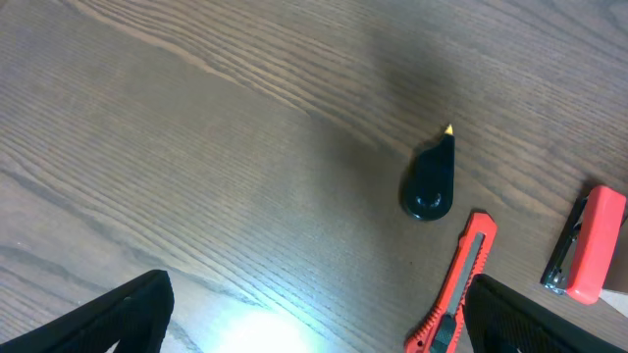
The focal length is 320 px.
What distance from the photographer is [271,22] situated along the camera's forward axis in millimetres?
351

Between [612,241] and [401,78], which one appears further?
[401,78]

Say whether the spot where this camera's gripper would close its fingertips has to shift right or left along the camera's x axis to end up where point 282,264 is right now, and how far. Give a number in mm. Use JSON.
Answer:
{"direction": "left", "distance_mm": 31}

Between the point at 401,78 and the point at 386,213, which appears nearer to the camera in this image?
the point at 386,213

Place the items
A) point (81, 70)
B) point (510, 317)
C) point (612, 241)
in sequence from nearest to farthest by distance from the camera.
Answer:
point (510, 317) < point (612, 241) < point (81, 70)

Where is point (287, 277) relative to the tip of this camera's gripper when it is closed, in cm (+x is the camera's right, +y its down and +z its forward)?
(-2.5, 5.9, 20.1)

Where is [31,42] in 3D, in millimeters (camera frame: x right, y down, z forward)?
(-322, -153, 357)

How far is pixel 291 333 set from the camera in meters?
0.286

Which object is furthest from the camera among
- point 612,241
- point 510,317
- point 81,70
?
point 81,70

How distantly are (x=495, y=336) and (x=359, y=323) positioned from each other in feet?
0.733

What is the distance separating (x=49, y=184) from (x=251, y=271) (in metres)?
0.229

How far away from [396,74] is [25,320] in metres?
0.435

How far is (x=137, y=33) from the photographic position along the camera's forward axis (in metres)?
0.355

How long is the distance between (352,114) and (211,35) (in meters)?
0.180

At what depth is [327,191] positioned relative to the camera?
31.0cm

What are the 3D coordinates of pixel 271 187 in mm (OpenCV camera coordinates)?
(-44, 10, 313)

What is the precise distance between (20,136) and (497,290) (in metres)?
0.447

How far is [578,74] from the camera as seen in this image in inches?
12.83

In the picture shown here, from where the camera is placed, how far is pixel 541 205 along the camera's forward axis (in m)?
0.301

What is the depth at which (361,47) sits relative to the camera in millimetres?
341

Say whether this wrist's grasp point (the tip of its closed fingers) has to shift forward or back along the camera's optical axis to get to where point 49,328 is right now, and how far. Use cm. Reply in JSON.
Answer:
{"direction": "back", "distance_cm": 3.5}

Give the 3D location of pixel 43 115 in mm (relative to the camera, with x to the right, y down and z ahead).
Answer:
(-293, -67, 339)

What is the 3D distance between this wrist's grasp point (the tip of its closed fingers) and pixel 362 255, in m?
0.211

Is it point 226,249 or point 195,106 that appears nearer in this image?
point 226,249

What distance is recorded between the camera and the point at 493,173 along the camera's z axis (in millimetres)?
308

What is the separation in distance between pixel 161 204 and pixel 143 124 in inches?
3.51

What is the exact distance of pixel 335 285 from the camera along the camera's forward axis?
0.961ft
